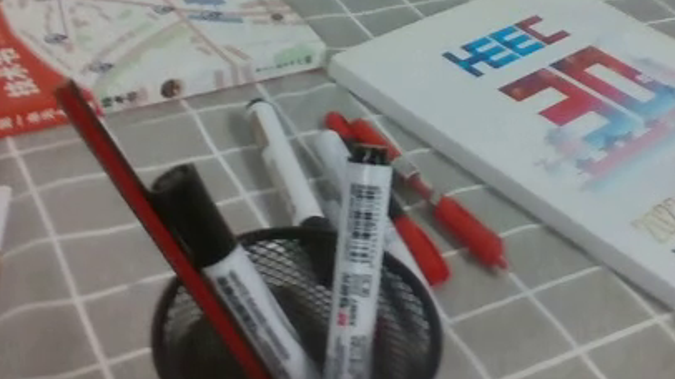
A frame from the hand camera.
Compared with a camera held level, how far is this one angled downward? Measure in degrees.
38
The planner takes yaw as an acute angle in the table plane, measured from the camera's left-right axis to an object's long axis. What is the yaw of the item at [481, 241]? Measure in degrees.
58
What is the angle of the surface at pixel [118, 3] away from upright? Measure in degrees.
89
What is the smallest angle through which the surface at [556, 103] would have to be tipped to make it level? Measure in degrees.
0
